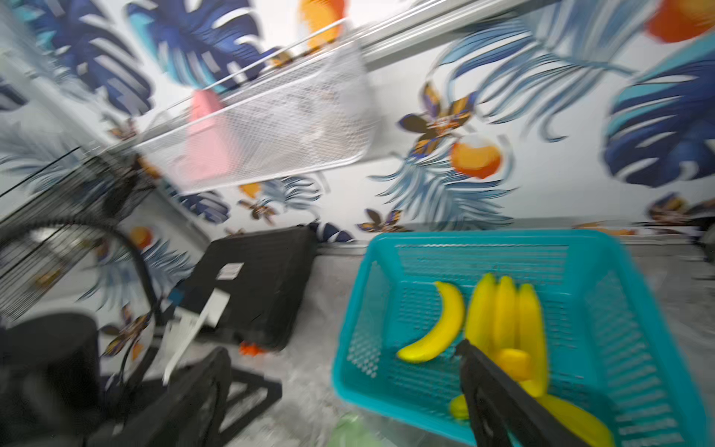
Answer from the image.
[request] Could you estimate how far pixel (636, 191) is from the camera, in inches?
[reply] 14.6
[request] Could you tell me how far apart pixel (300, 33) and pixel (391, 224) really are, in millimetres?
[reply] 378
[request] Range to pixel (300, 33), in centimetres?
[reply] 35.2
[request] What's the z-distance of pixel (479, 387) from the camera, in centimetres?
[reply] 8.2
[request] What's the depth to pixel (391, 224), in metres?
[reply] 0.575
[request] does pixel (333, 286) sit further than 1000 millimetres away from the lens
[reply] Nope
